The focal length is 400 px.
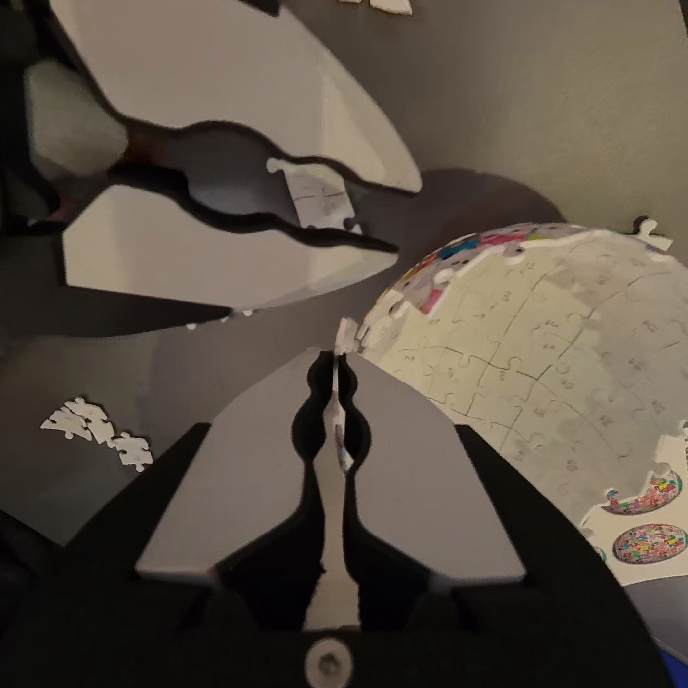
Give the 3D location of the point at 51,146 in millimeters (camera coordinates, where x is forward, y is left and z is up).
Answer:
(131, 92, 60)

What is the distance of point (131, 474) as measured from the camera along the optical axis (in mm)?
312

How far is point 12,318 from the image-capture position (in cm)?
9.8

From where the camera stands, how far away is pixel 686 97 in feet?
0.511

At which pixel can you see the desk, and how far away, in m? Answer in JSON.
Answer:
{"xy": [526, 95], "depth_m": 0.162}

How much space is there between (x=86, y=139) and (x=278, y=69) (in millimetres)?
68

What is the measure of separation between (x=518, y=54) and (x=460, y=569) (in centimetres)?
17.2

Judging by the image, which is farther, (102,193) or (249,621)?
(102,193)

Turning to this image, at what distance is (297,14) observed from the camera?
0.160m

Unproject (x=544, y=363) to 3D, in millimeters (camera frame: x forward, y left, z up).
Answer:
(179, -88, -11)

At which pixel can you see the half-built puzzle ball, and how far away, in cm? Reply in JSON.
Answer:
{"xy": [578, 366], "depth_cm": 17.1}

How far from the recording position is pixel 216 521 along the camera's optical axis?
0.067 meters

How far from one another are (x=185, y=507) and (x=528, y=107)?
0.179 metres

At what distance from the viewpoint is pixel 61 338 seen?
0.254 meters

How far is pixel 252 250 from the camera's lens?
0.110 metres

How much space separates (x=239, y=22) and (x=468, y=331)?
132 mm

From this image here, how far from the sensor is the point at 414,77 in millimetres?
164

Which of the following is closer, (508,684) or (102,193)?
(508,684)
